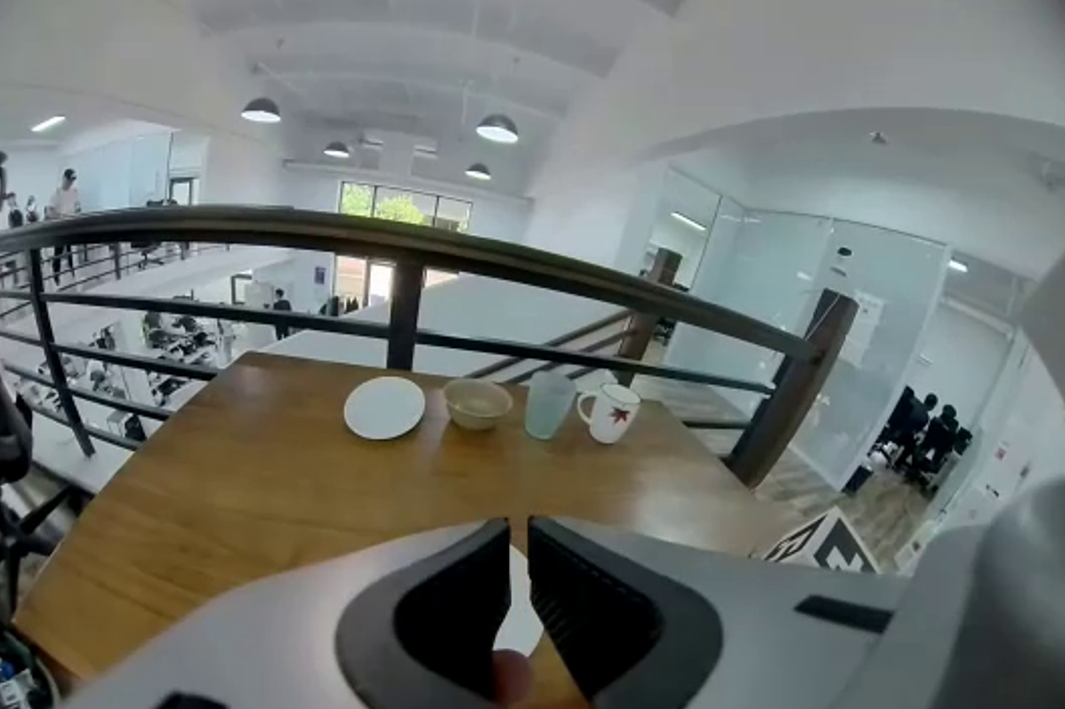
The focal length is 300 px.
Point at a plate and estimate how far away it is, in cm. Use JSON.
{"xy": [383, 407], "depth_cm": 47.4}
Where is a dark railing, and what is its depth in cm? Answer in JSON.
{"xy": [411, 246], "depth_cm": 54.3}
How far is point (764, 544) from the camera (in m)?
0.37
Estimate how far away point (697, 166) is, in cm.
267.3
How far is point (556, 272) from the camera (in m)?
0.63
